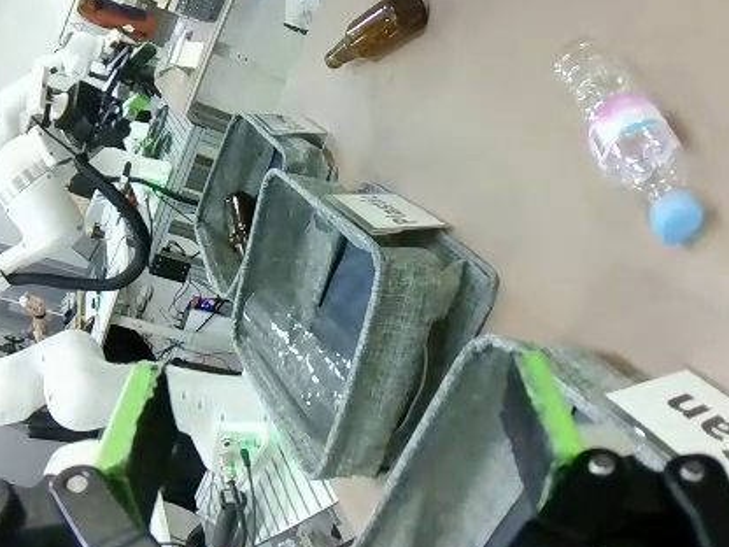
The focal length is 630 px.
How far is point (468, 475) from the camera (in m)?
0.426
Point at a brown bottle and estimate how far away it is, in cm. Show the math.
Location: (382, 28)
Edge pixels: (363, 14), (388, 52)
Size in the image = √((388 − 363)² + (52 − 14)²) = 45 px
True size ≈ 5.8 cm
Distance from the camera = focal length × true size / size in the image = 630 × 5.8 / 45 = 81.2 cm
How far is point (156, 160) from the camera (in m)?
2.489
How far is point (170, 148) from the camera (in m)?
2.503
